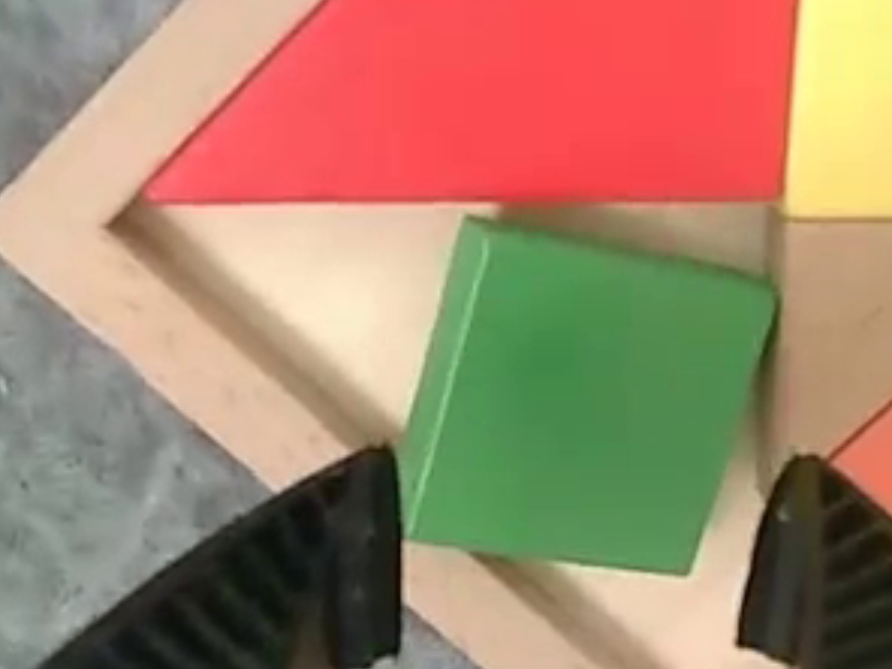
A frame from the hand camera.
What's the actual width across the green square? Reply in plain English.
Answer: My estimate is 3.6 cm.
how far away is the square wooden tray from the camera in this shot
Reply in plain English.
Answer: Depth: 14.4 cm.
